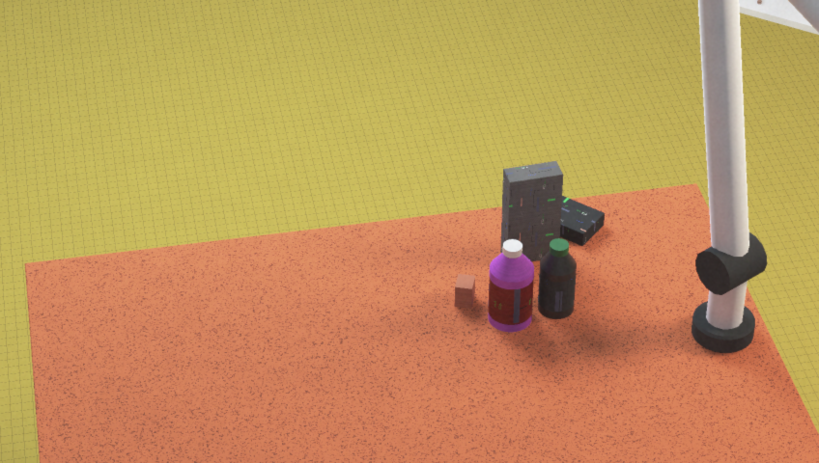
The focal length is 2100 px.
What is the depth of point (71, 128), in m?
4.816
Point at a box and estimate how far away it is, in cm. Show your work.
Pixel: (532, 207)
Opposite edges: (502, 209), (560, 211)
Size in pixels = √((560 − 502)² + (211 − 209)²) = 58 px
Physical size ≈ 9.5 cm
Depth = focal length × physical size ÷ size in pixels = 2100 × 9.5 ÷ 58 = 344.0 cm
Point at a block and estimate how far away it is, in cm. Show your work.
Pixel: (465, 290)
Opposite edges: (465, 275), (465, 307)
Size in pixels = 307 − 275 = 32 px
Physical size ≈ 5.1 cm
Depth = focal length × physical size ÷ size in pixels = 2100 × 5.1 ÷ 32 = 334.7 cm
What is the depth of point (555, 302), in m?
3.300
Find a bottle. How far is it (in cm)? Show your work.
Pixel: (556, 281)
Opposite edges: (539, 277), (574, 279)
Size in pixels = √((574 − 539)² + (279 − 277)²) = 35 px
Physical size ≈ 5.6 cm
Depth = focal length × physical size ÷ size in pixels = 2100 × 5.6 ÷ 35 = 336.0 cm
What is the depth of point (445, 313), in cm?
333.4
